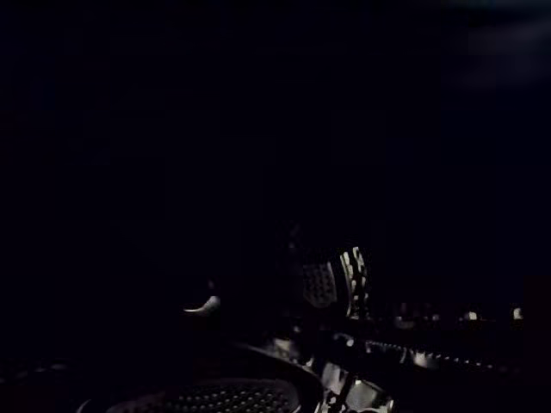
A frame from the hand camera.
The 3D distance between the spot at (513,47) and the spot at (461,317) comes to 7.1 centimeters.
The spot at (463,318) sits 6.9 centimeters from the camera.
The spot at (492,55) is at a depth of 6.3 centimeters.
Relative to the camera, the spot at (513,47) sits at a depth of 6.5 centimeters.
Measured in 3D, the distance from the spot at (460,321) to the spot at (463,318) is 0.1 centimeters.
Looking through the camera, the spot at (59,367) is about 6.5 centimeters away.
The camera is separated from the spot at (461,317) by 7.0 centimeters.
